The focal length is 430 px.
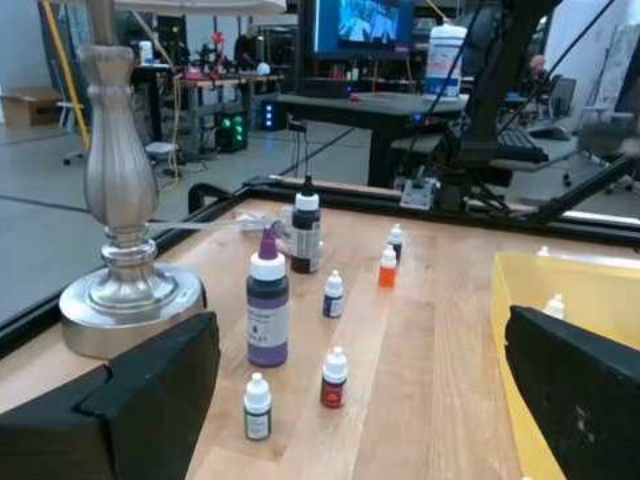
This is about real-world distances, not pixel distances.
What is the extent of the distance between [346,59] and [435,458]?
47.95 inches

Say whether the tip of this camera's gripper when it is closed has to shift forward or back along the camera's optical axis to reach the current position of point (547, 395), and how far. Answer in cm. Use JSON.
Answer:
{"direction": "back", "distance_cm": 2.1}

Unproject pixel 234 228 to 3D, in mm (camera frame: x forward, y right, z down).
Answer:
(653, -130, -17)

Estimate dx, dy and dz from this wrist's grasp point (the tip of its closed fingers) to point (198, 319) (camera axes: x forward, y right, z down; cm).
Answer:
(-1.2, -3.8, -0.2)

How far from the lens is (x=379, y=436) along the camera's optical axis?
29.9cm

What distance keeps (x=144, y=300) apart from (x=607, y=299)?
0.44 metres

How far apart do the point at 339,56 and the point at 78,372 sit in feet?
3.80

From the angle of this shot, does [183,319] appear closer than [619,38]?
Yes

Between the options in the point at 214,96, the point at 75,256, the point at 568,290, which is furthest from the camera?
the point at 214,96

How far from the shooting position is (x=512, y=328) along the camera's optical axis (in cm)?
10.1

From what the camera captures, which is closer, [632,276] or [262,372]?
[262,372]

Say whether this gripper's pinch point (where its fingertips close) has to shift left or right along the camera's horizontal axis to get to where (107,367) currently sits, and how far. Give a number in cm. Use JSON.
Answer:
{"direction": "left", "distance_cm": 4.7}

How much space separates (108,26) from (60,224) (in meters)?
2.75

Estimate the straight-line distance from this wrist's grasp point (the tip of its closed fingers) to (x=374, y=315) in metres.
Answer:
0.35

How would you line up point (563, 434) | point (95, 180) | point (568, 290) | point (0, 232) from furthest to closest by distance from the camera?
point (0, 232) > point (568, 290) > point (95, 180) > point (563, 434)

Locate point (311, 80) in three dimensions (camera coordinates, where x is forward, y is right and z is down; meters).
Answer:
(1.238, -0.025, -0.456)

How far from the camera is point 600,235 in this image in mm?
671

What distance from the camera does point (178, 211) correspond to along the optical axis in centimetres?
292.1

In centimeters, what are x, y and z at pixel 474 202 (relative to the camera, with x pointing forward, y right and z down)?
(76.5, 27.3, -6.7)

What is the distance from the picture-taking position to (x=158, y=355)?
7.8cm

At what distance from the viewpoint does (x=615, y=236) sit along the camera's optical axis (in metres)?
0.67

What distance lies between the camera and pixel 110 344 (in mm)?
352

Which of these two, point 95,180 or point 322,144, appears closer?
point 95,180

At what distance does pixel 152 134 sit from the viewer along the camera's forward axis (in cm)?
432.3

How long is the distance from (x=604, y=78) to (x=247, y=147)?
3.32 metres

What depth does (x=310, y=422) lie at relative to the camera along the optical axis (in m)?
0.31

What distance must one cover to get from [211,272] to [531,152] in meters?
0.55
